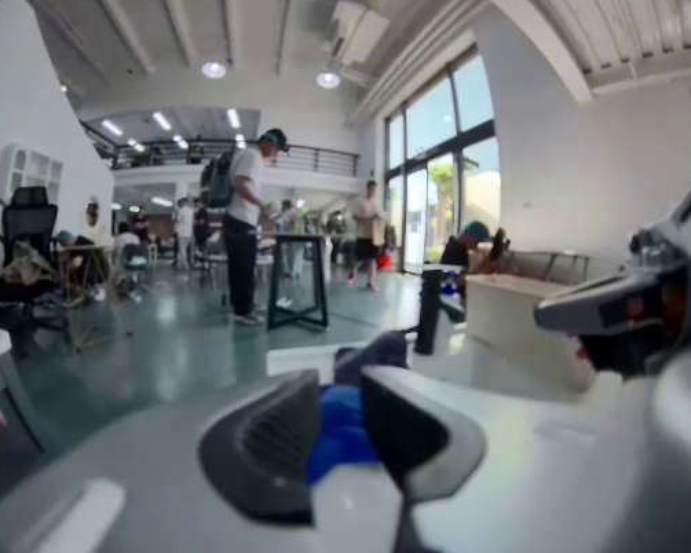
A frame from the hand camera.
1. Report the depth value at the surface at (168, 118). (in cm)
~417.4 centimeters
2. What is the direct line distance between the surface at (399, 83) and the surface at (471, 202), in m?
~3.375 meters
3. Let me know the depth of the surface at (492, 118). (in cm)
~220.6 centimeters
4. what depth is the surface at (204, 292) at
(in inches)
~92.9 inches
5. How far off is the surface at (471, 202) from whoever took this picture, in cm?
~292.9 centimeters
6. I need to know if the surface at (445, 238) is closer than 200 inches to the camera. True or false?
True
